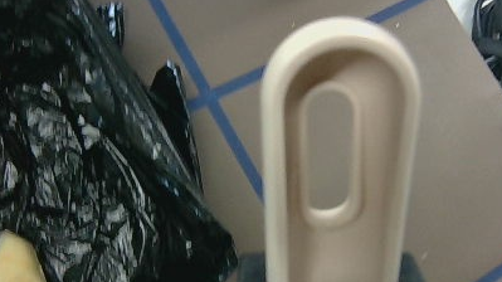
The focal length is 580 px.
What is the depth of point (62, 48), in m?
0.403
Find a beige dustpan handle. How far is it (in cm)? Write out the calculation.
Location: (331, 257)
Opposite edges: (267, 237), (401, 237)
Apparent span = 401 - 267 = 134 px
Real span ≈ 3.1 cm
Distance from the camera = focal length · real span / apparent span = 580 · 3.1 / 134 = 13.4 cm
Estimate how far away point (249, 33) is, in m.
0.486
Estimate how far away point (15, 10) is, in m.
0.397
